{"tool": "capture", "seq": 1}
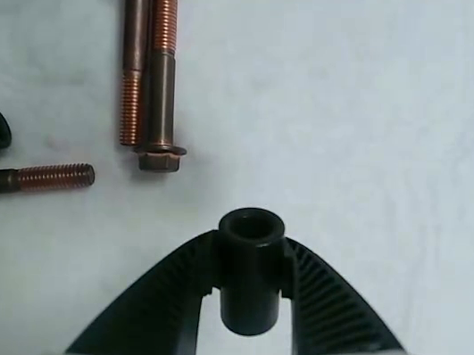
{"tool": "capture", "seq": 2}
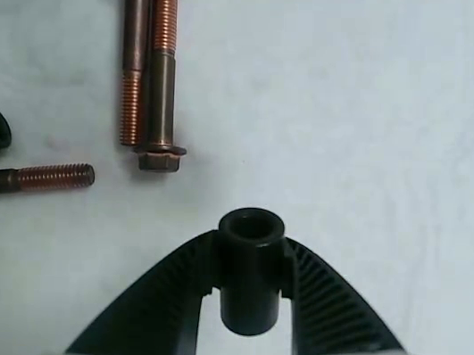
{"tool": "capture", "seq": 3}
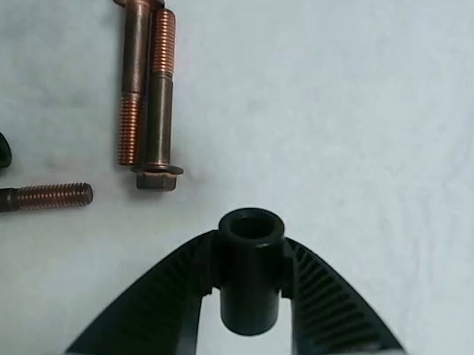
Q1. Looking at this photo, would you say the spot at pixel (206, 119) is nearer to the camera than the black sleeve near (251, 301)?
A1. No

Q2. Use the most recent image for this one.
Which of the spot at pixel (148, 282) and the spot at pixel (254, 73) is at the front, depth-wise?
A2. The spot at pixel (148, 282)

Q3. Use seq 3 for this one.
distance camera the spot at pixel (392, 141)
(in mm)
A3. ~172 mm

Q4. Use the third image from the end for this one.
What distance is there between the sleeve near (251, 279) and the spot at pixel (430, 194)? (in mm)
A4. ~94 mm

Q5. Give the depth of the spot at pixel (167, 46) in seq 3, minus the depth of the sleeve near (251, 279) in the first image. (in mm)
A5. 48 mm

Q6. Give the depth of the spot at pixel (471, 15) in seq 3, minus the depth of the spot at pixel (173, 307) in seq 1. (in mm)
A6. 77 mm

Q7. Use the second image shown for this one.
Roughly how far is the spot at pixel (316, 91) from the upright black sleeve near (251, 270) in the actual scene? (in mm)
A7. ~85 mm

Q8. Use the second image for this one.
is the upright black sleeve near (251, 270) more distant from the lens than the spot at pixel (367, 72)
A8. No

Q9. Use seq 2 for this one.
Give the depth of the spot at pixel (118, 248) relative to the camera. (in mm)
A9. ~169 mm

